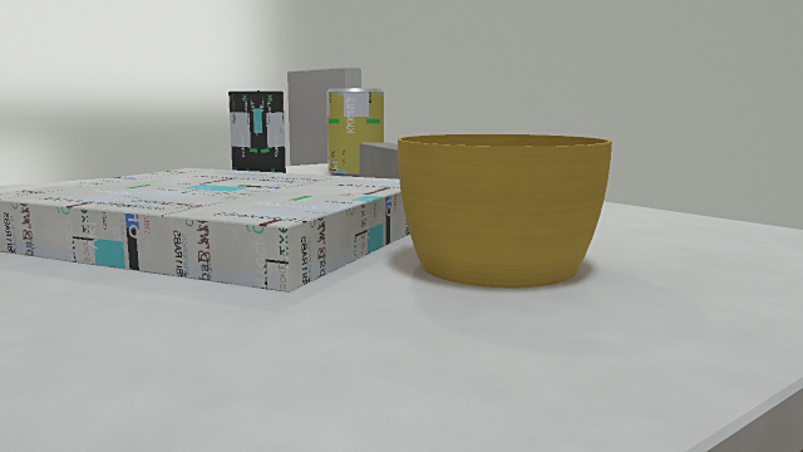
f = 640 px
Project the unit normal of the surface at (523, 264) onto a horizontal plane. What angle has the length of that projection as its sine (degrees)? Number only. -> 72
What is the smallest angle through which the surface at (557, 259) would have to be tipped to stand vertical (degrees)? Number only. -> 18
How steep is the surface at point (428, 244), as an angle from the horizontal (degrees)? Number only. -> 73
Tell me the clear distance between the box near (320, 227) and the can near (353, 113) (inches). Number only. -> 9.9
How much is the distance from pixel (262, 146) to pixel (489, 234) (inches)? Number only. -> 12.0
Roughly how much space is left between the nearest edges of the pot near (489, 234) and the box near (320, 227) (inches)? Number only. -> 1.0
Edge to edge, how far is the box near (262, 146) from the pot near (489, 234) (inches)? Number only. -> 8.3
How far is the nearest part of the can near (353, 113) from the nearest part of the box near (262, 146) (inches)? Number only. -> 8.3
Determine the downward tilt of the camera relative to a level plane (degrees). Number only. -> 11
